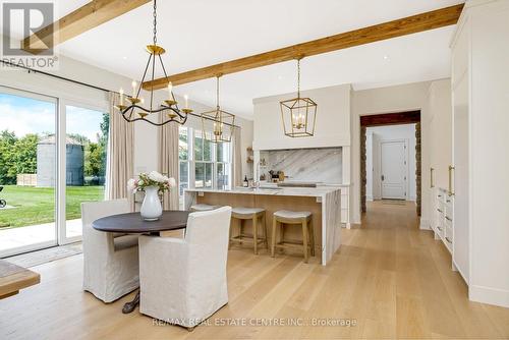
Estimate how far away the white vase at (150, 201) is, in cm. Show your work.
Opposite edges: (151, 185), (151, 221)
True size ≈ 32.0 cm
Apparent size = 221 - 185 = 36 px
Focal length ≈ 260 px
Depth = focal length · true size / apparent size = 260 · 32.0 / 36 = 231.1 cm
